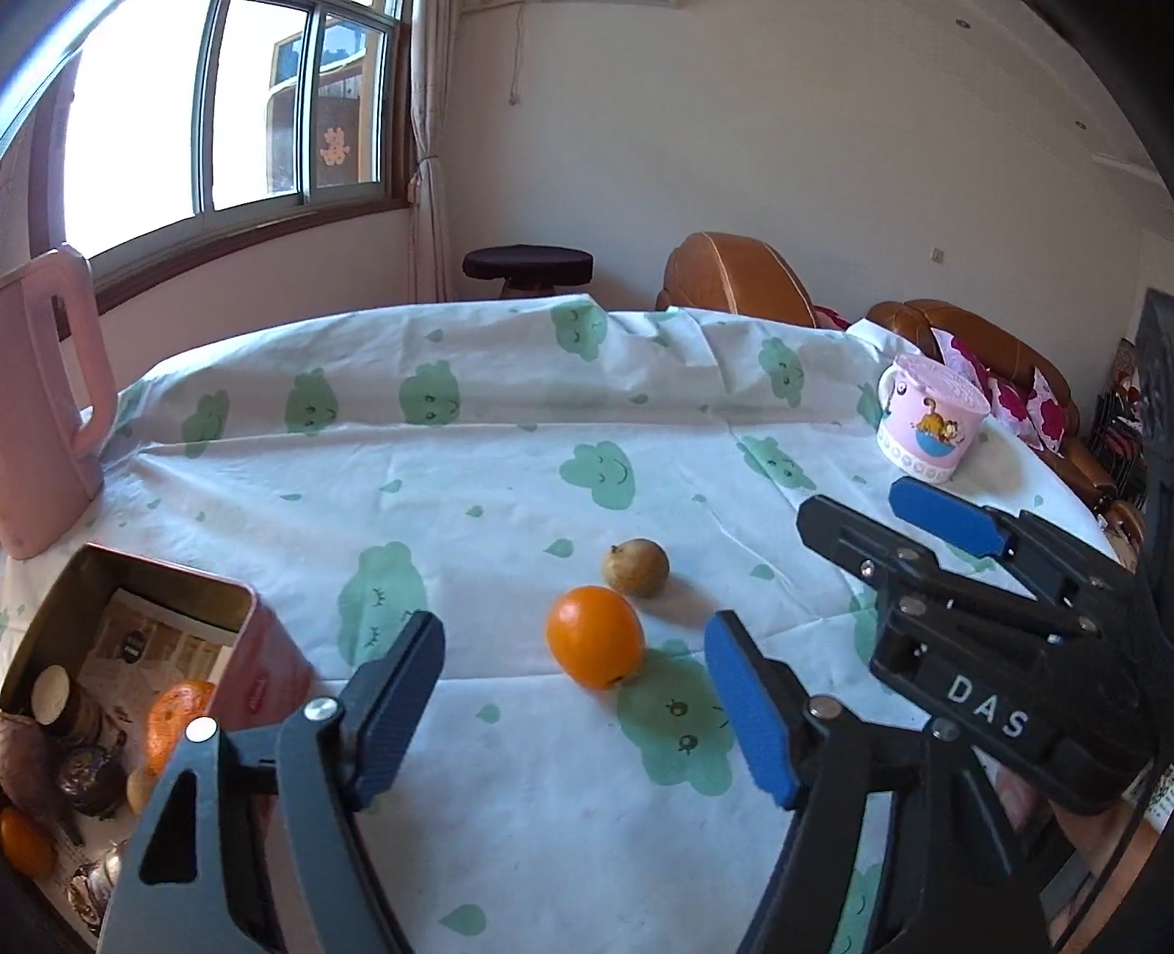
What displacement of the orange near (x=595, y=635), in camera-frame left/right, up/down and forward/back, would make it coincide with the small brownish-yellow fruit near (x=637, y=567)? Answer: Right 1.9cm, up 1.8cm, forward 3.7cm
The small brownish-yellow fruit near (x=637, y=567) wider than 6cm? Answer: Nope
